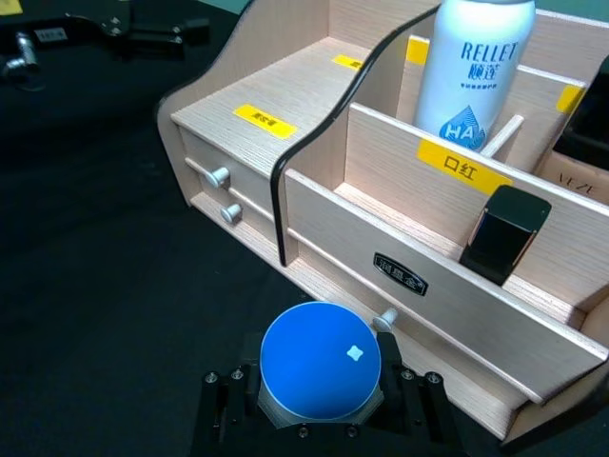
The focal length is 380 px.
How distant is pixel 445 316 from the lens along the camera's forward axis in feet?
0.586

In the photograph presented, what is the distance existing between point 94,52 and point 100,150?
0.828ft

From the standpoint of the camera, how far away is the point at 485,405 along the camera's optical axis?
20.0cm

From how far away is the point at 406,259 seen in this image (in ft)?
0.573

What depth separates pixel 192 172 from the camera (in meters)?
0.299

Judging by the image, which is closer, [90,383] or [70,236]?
[90,383]

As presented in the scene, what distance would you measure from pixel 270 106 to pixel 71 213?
0.197 m

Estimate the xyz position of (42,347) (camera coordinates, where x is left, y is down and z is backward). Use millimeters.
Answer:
(167, 77, -238)

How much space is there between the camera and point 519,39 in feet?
0.541

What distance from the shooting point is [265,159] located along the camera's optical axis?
225mm

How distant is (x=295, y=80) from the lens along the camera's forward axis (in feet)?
0.941

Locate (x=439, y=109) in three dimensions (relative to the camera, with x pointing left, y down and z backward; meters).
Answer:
(-0.072, -0.063, -0.197)

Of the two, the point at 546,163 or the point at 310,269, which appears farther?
the point at 310,269

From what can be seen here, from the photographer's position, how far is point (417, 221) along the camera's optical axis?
23.5 cm

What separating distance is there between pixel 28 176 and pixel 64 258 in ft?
0.417

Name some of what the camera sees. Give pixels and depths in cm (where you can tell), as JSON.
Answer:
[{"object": "facial cleanser", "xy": [476, 67], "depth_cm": 17.2}, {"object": "watermelon frost", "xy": [319, 360]}]

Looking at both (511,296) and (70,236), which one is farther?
(70,236)

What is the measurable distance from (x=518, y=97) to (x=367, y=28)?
15.1 centimetres
